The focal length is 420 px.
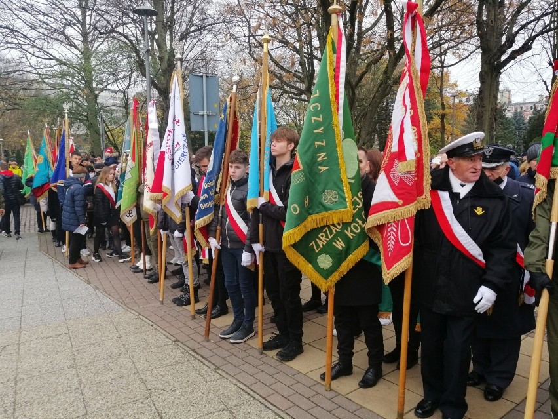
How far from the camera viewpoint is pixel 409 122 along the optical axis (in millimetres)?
3135

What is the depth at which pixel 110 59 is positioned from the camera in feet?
63.2

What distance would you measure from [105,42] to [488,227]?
21416 millimetres

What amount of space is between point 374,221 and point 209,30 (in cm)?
1783

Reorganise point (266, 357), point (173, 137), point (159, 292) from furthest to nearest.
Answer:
point (159, 292), point (173, 137), point (266, 357)

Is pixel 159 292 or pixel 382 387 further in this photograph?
pixel 159 292

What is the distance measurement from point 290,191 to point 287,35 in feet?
36.2

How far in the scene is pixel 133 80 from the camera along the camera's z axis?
20219 millimetres

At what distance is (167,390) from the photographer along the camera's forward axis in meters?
3.70

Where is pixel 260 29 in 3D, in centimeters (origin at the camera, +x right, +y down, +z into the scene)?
(-59, -567, 1314)

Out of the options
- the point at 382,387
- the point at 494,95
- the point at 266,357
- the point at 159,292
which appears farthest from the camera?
the point at 494,95

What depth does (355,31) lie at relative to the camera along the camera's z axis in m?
10.8

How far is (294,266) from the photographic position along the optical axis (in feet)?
13.7

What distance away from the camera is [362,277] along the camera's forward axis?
11.9ft

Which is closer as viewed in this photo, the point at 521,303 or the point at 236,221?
the point at 521,303

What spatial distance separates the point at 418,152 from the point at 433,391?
6.16 ft

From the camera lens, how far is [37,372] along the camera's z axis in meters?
4.09

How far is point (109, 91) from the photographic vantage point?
21.0m

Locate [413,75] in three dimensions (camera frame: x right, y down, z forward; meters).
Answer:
(1.00, -0.99, 3.11)

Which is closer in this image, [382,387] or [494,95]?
[382,387]

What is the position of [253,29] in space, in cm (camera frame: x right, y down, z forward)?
(-76, -526, 1218)

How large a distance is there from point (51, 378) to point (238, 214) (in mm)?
2421

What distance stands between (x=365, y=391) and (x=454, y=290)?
129 centimetres
